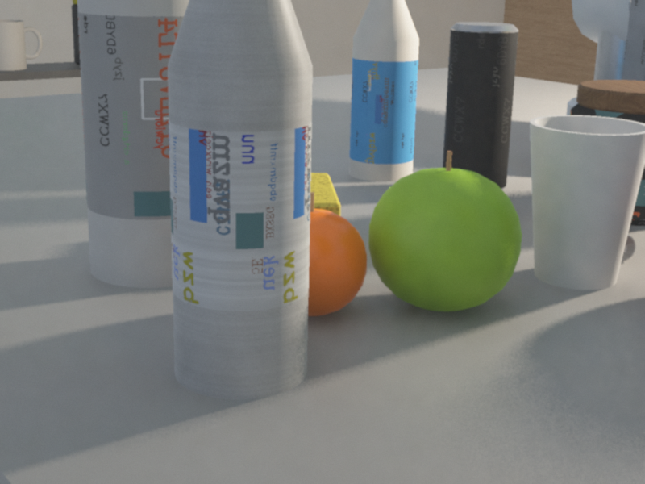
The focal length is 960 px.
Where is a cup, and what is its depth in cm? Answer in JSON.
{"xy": [583, 196], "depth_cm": 53.8}
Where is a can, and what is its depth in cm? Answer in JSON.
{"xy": [480, 98], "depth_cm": 75.3}
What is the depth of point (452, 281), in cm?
48.5
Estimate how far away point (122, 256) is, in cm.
54.3
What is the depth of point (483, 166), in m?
0.77
